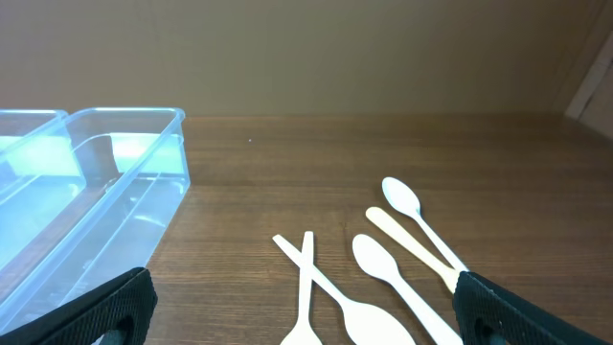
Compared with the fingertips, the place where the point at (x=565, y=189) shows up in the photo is higher.
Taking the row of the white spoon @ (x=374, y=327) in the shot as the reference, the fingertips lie above it.
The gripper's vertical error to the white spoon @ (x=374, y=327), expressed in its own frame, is 13.7 centimeters down.
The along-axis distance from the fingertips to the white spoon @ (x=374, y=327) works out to 9.6 centimeters.
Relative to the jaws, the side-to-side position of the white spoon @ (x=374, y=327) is 5.4 centimeters right.
